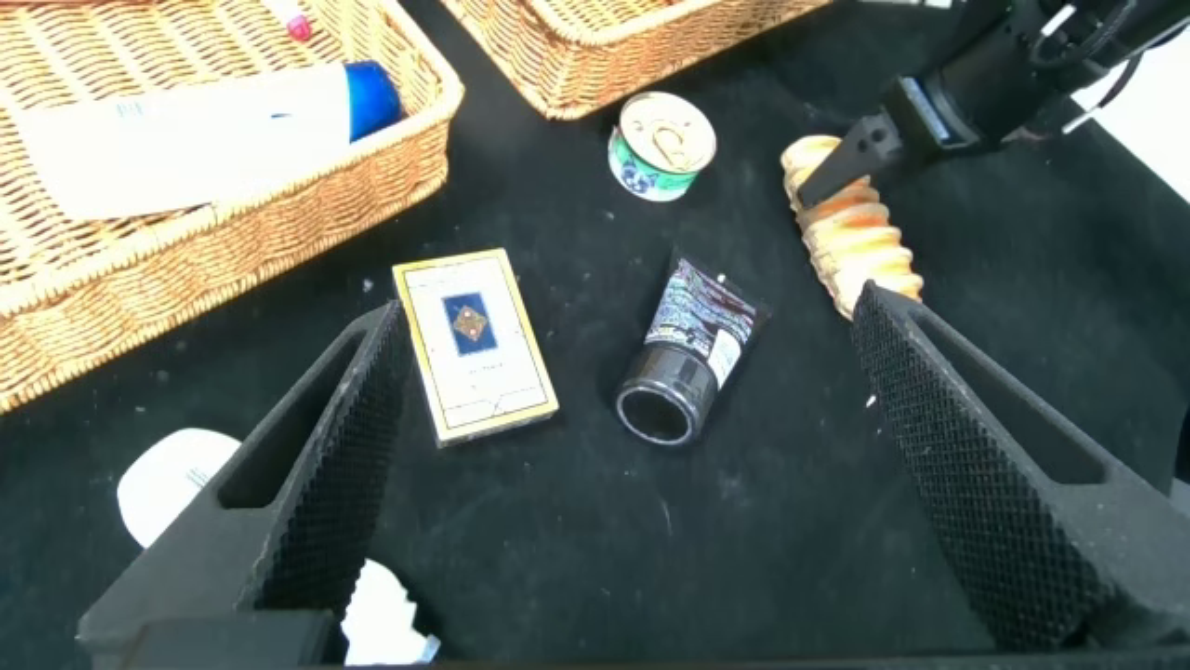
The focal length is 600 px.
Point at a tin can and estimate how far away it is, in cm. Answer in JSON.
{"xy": [662, 136], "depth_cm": 37.5}
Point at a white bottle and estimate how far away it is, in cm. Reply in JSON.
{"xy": [192, 146], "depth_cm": 28.3}
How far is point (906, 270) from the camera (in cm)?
38.7
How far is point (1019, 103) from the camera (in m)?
0.311
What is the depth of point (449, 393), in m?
0.294
